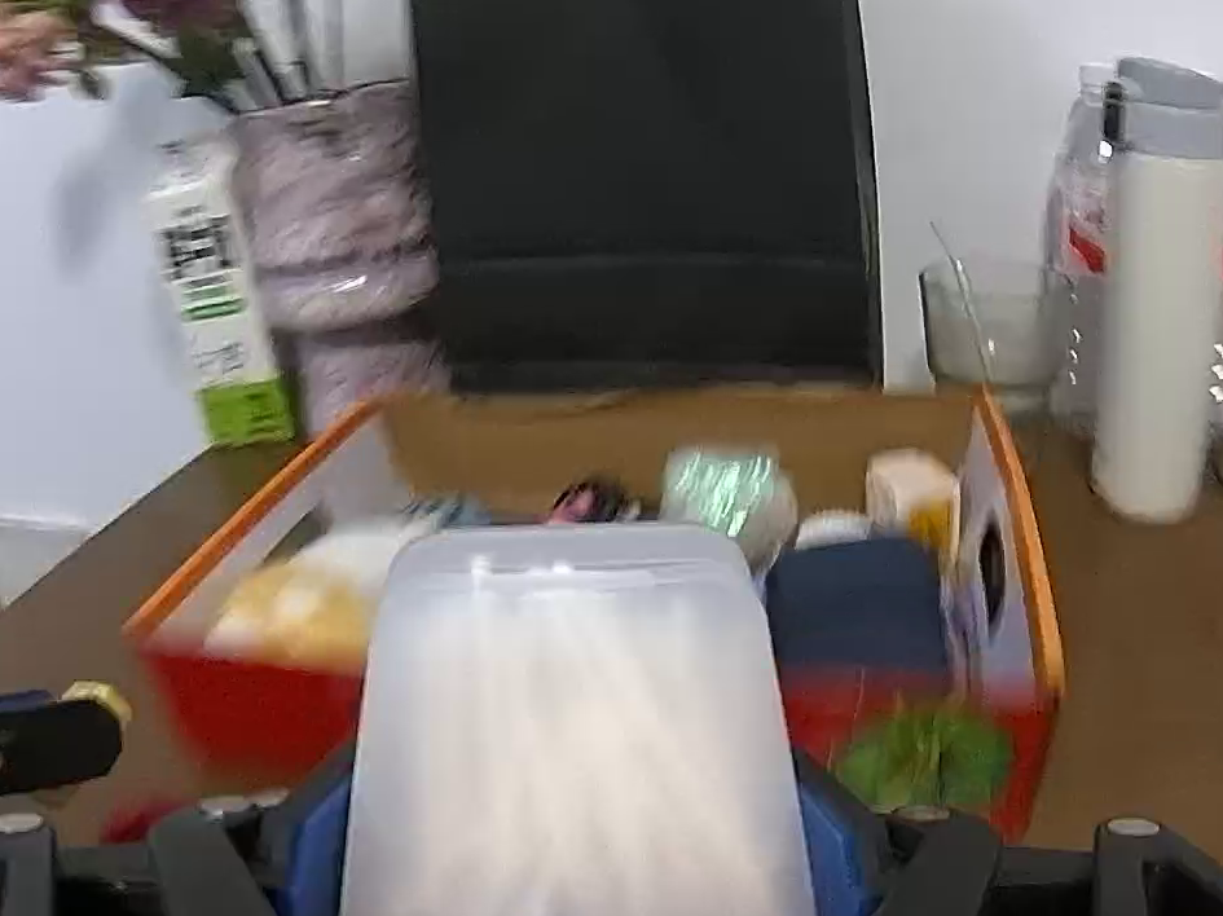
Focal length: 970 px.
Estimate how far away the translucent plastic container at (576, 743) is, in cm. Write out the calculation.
True span ≈ 5.2 cm
Edges: (351, 793), (794, 774)
Apparent span = √((794 − 351)² + (793 − 774)²) = 443 px
Depth = focal length × true span / apparent span = 970 × 5.2 / 443 = 11.4 cm
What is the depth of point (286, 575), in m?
0.382
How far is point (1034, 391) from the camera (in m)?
0.481
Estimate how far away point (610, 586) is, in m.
0.132
